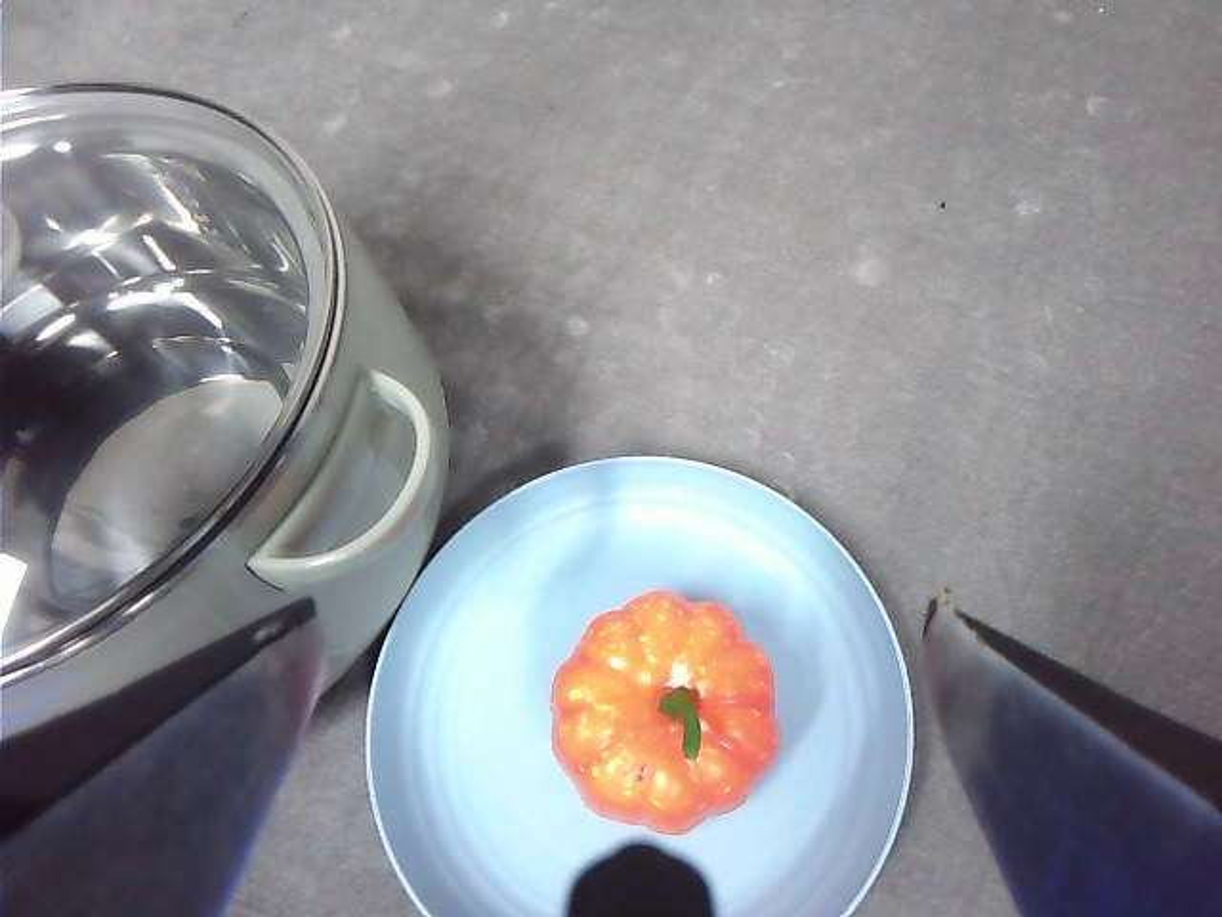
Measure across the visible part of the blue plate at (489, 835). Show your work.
True span ≈ 20.0 cm
Opposite edges: (373, 686), (907, 686)
Span in pixels = 907 − 373 = 534 px
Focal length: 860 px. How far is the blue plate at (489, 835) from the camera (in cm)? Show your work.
Depth = focal length × true span ÷ span in pixels = 860 × 20.0 ÷ 534 = 32.2 cm
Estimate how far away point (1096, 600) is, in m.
0.342
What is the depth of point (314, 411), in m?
0.256
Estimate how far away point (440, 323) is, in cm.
43.3
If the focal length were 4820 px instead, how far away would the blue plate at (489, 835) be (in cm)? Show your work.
Depth = focal length × true span ÷ span in pixels = 4820 × 20.0 ÷ 534 = 180.5 cm
